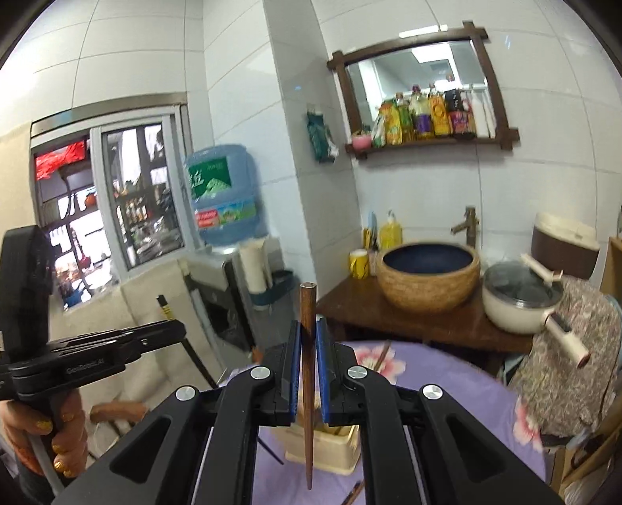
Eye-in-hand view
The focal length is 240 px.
Relative to the camera, is the surface at x=339, y=107 farther off than the surface at x=364, y=375? (Y/N)
=> Y.
Depth check: is the surface at x=264, y=61 in front of the surface at x=177, y=229 from the camera's point of view? (Y/N)
=> Y.
what is distance of the surface at x=272, y=103 to the camera
No need to be exact.
=> 79 centimeters.
